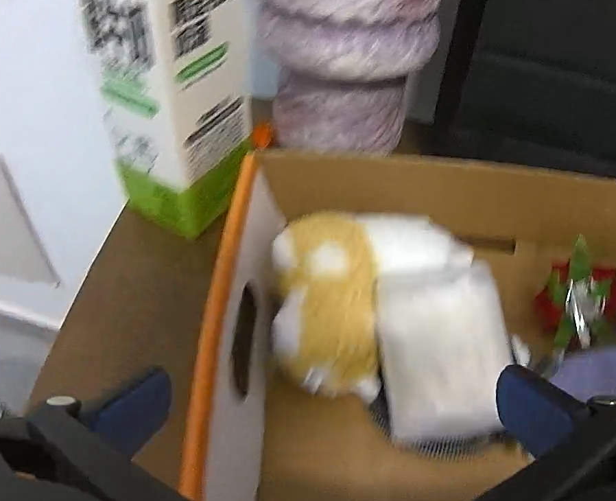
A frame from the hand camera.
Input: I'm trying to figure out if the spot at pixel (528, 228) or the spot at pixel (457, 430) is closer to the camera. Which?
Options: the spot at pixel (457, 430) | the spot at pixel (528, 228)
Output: the spot at pixel (457, 430)
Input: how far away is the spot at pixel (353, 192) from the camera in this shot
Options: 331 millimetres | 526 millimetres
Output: 331 millimetres
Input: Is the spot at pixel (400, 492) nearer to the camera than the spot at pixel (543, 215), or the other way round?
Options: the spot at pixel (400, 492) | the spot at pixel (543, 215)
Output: the spot at pixel (400, 492)
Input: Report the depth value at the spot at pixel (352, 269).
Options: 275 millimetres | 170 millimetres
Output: 275 millimetres
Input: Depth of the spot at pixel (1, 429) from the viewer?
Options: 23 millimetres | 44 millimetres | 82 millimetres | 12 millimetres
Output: 82 millimetres
